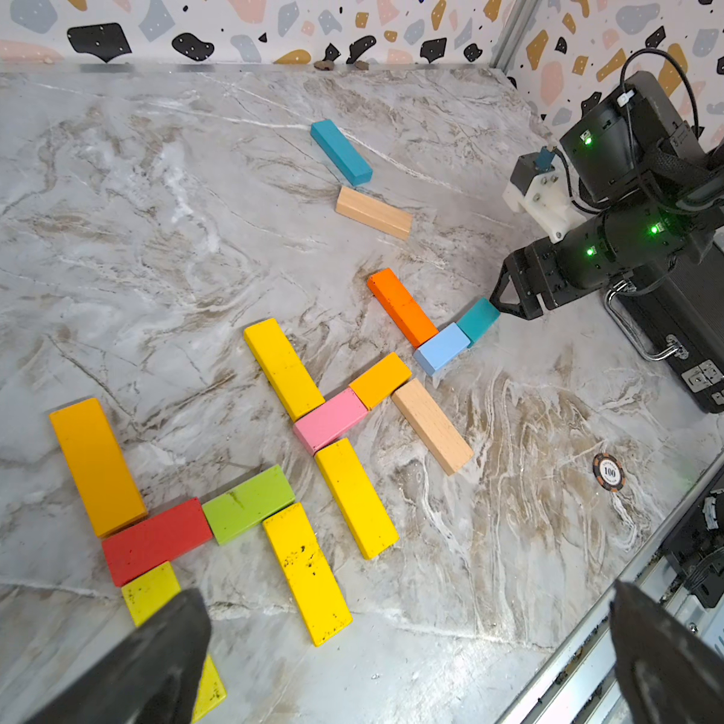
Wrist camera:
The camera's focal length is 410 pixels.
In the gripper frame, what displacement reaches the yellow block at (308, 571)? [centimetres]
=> 7.3 to the left, 16.4 down, 14.2 forward
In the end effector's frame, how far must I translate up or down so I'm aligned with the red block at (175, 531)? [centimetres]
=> 12.6 down
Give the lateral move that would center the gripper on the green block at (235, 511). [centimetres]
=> 12.6 to the left
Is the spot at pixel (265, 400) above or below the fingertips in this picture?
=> above
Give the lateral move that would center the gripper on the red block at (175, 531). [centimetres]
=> 15.9 to the left
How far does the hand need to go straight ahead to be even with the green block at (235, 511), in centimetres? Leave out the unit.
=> 16.2
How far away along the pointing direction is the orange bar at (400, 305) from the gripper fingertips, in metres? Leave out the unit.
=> 0.353
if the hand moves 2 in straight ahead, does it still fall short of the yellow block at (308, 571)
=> yes
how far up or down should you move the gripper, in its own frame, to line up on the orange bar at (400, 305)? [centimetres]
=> 4.4 down
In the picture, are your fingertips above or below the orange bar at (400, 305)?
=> below
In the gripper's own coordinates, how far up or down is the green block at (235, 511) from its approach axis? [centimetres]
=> 12.9 down
